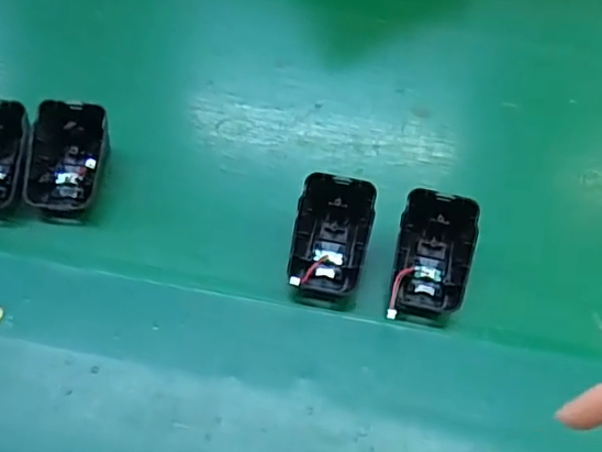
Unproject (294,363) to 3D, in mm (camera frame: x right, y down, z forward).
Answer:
(-3, 75, 354)

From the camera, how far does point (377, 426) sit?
0.33m

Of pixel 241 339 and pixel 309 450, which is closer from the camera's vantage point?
pixel 309 450

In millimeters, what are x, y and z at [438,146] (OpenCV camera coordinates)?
(99, -56, 461)

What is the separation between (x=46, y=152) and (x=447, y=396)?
28.3cm

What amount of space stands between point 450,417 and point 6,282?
0.26 metres

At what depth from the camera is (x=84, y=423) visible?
1.108 ft

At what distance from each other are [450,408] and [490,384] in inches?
1.16

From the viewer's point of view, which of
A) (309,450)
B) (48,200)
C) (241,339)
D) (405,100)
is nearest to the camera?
(309,450)

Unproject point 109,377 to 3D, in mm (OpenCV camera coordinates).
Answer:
(-102, 81, 352)

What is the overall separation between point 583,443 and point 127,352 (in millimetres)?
246

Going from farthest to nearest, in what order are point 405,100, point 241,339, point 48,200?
point 405,100
point 48,200
point 241,339

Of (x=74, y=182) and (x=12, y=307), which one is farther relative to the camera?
(x=74, y=182)

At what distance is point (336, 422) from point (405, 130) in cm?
22.8

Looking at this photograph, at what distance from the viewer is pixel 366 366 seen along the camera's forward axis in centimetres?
35.2

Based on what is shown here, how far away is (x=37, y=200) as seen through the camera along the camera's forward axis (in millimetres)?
412

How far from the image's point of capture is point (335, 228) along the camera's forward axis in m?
0.40

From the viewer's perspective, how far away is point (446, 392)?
1.142ft

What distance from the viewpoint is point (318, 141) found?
0.46 meters

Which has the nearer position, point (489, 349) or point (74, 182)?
point (489, 349)

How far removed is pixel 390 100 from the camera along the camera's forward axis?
493 millimetres

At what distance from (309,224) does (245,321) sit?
0.07 meters

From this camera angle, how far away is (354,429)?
33.3 centimetres
